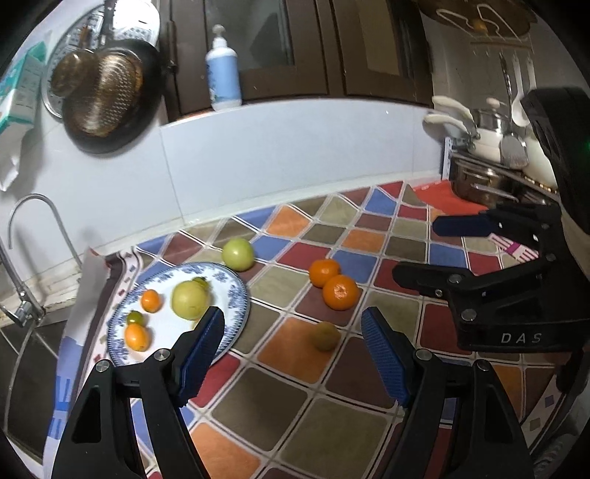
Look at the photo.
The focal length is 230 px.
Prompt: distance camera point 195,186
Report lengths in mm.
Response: 394

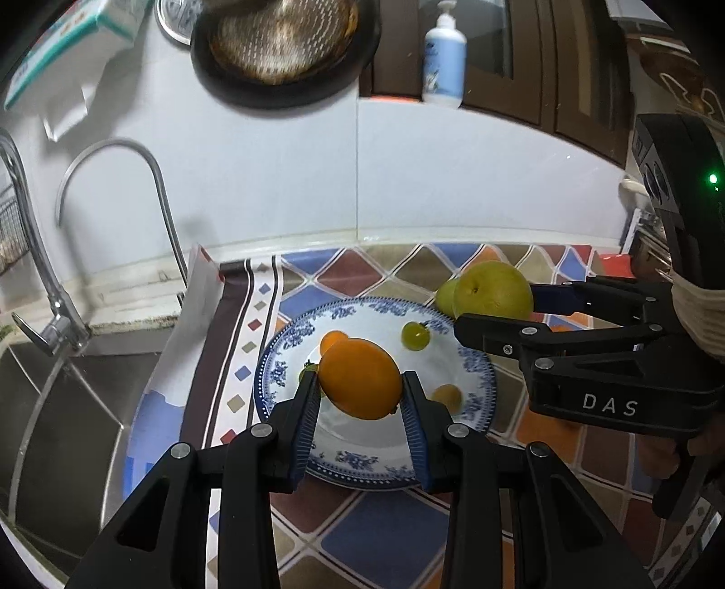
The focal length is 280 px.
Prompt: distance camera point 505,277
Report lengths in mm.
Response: 139

